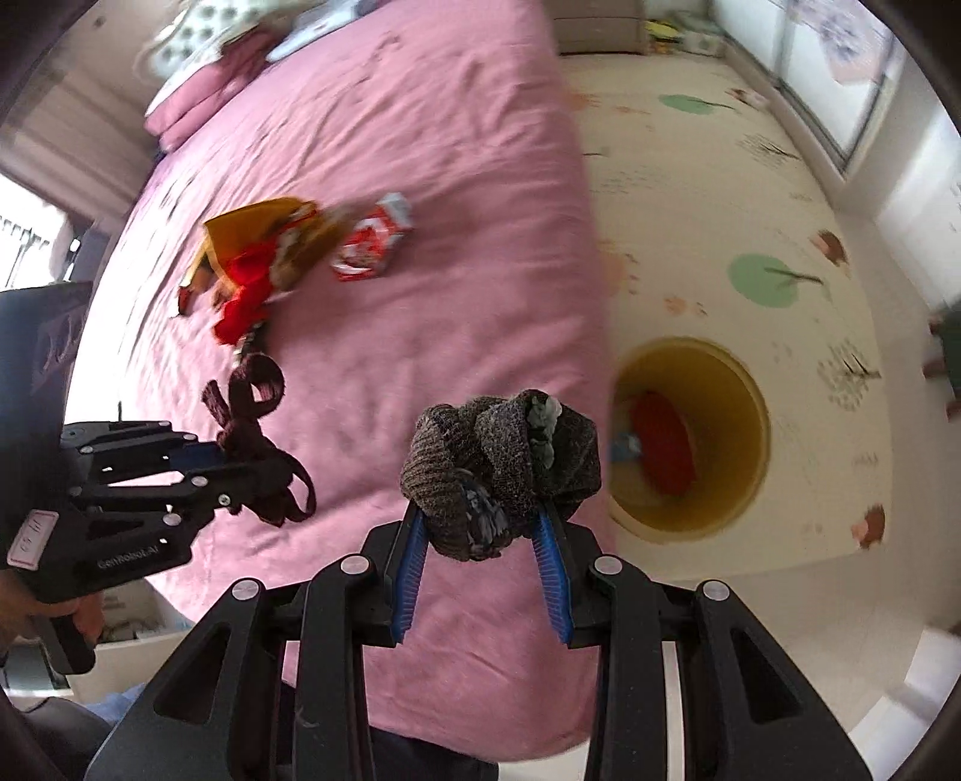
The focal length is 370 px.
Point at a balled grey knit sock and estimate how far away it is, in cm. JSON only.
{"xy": [499, 451], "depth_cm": 10.7}
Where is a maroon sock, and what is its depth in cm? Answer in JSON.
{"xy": [253, 397], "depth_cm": 15.7}
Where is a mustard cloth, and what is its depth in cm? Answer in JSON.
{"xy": [253, 229], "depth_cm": 30.4}
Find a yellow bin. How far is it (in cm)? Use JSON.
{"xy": [745, 421], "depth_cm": 45.9}
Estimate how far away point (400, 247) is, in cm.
32.1
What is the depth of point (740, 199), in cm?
71.4
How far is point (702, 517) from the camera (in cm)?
45.6
